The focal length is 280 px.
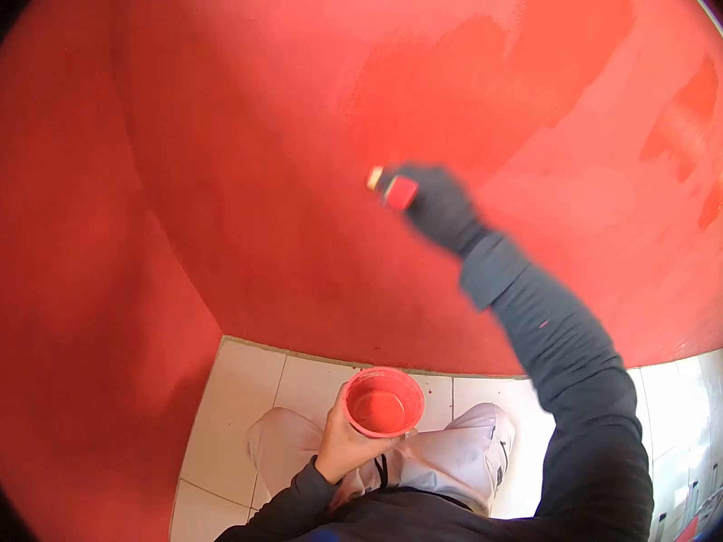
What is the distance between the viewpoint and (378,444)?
0.28m

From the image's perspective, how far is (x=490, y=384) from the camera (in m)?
0.88

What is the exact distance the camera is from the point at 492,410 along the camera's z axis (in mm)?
573

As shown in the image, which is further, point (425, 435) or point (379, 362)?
point (379, 362)

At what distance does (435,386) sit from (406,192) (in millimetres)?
812

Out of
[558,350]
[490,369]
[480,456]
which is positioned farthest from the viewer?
[490,369]

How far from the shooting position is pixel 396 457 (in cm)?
47.4

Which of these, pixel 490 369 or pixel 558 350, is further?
pixel 490 369

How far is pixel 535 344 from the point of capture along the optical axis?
0.26 metres

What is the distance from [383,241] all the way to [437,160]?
180 mm

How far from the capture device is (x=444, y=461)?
0.47m

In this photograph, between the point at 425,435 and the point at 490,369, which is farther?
the point at 490,369

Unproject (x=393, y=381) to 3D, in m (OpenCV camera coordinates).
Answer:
(0.039, 0.136, 0.321)

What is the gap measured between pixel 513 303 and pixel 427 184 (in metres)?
0.16

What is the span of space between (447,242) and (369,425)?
0.24 metres

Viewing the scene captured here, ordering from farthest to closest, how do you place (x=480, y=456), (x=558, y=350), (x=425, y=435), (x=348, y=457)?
1. (x=425, y=435)
2. (x=480, y=456)
3. (x=348, y=457)
4. (x=558, y=350)

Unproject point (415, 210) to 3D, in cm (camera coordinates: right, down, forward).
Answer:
(5.8, -6.5, 29.1)

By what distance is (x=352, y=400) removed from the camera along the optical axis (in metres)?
0.31

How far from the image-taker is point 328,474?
10.49 inches

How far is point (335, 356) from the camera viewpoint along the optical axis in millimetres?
897

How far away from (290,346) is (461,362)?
1.868 feet

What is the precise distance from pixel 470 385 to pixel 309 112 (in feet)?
3.11

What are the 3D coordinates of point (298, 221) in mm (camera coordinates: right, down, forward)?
(-118, -93, 506)
